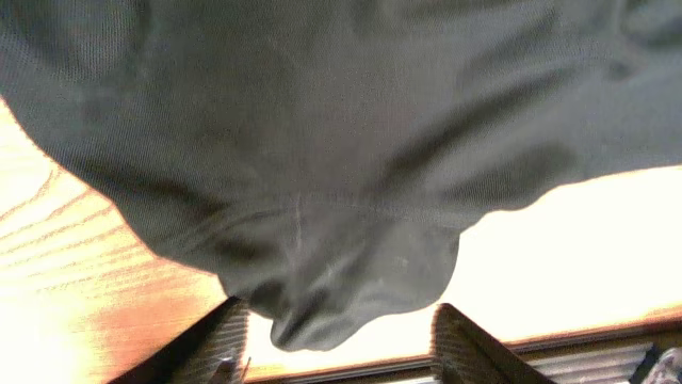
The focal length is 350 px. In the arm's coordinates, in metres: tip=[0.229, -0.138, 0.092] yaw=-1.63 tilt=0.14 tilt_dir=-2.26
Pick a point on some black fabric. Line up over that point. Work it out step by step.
Black fabric: at (299, 133)
Where the gripper would land: (318, 157)
Error right in the image ≈ -0.010 m
Error up in the image ≈ 0.013 m
Image right, in the arm's axes = (cos(yaw), sin(yaw)) = (cos(-1.63), sin(-1.63)) = (-0.059, -0.998)
Image up, in the arm's axes = (-sin(yaw), cos(yaw)) = (0.998, -0.059)
Move = error right × image right + error up × image up = -0.010 × (-0.059, -0.998) + 0.013 × (0.998, -0.059) = (0.014, 0.009) m
New position = tip + move = (0.229, -0.138) + (0.014, 0.009) = (0.243, -0.129) m
Length of the move = √(0.014² + 0.009²) = 0.017 m
Lined up to begin with (within 0.02 m)? 0.017 < 0.02, so yes
